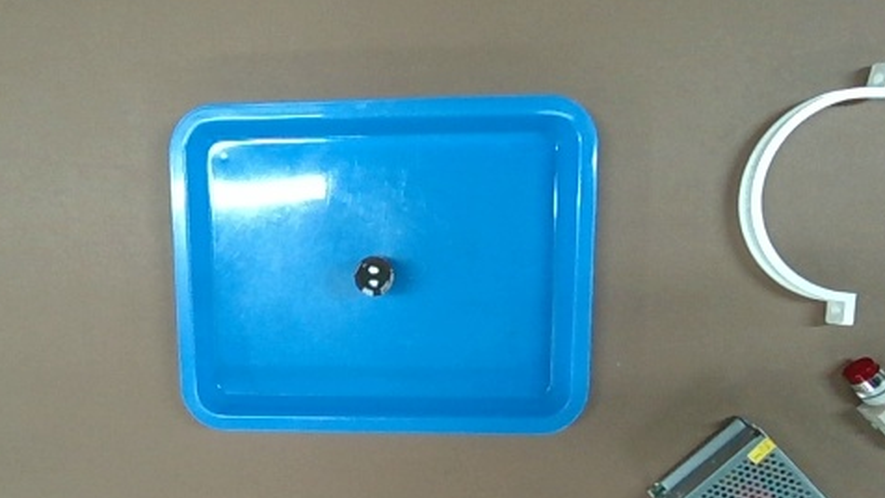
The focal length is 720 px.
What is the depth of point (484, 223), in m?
0.587
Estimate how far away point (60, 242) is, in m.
0.615
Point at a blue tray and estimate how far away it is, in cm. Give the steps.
Pixel: (235, 262)
Edges: (175, 265), (594, 265)
Span in the image = 594 - 175 = 419 px
Physical span ≈ 33.1 cm
Depth = focal length * physical span / span in the image = 720 * 33.1 / 419 = 56.9 cm
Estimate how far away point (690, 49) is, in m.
0.553
